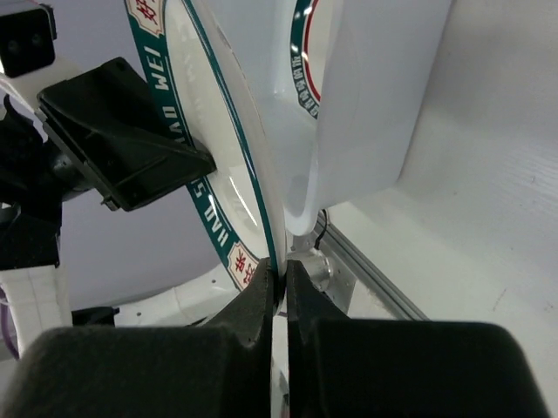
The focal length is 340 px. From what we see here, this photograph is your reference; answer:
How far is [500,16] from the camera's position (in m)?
0.283

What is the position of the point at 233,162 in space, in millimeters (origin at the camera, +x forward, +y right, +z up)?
(196, -28, 28)

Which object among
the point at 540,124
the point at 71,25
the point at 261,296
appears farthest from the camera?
the point at 71,25

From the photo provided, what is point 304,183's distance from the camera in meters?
0.435

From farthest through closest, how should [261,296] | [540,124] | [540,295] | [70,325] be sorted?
[70,325]
[540,295]
[540,124]
[261,296]

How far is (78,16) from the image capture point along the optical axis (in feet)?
1.729

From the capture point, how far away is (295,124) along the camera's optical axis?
591 millimetres

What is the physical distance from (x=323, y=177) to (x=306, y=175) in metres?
0.131

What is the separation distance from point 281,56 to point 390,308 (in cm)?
47.3

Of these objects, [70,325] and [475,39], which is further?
[70,325]

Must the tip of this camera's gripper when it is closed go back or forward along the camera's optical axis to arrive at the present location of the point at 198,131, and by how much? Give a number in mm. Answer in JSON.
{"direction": "forward", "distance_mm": 77}

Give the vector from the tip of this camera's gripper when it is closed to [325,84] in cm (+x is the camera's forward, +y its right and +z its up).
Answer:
(12.9, 3.6, 12.6)

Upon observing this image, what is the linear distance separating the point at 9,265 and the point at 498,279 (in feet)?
1.535

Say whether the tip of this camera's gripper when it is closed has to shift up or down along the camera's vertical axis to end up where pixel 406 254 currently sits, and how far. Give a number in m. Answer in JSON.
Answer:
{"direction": "down", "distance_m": 0.031}

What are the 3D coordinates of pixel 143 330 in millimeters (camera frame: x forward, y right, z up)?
(34, -14, -12)

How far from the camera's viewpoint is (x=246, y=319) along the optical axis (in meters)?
0.081

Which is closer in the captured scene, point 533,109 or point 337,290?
point 533,109

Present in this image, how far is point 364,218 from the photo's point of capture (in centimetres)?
49.7

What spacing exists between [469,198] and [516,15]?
0.523 feet

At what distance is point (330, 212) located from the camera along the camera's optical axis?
0.580 metres

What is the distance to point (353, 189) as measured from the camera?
36.9 centimetres

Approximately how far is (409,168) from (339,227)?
0.603 ft

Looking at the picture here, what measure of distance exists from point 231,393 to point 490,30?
359 mm

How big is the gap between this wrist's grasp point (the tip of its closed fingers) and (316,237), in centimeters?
47.1

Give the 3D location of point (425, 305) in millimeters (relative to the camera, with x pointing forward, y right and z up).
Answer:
(416, 174, -115)

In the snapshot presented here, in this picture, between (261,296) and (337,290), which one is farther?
(337,290)

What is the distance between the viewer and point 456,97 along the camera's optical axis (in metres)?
0.331
